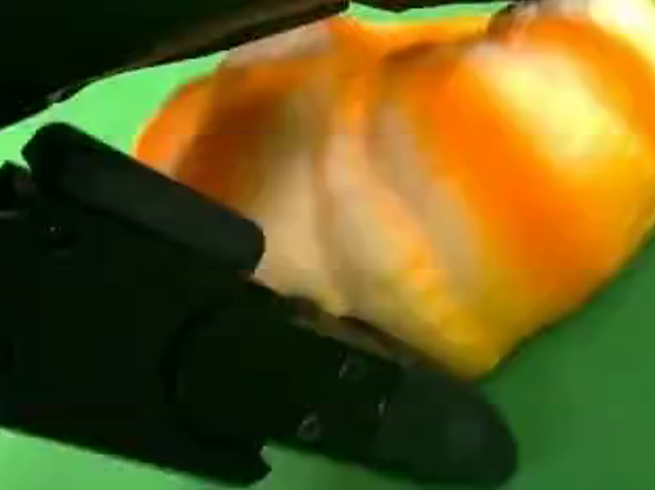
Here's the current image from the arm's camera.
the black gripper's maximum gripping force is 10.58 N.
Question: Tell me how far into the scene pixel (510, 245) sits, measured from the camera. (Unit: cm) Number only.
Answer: 13.2

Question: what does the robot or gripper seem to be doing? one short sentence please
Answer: it seems to be reaching in to grab or handle a soft-looking orange item.

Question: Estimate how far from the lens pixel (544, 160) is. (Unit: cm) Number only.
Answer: 13.0

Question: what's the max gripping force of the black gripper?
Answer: 10.58 N

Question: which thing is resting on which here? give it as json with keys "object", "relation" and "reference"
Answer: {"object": "orange and pale item", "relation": "on", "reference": "green surface"}

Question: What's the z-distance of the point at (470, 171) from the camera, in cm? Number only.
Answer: 12.9

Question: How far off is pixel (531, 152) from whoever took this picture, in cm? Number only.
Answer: 13.0

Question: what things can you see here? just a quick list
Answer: a black gripper, a crumpled orange and pale item, a green surface

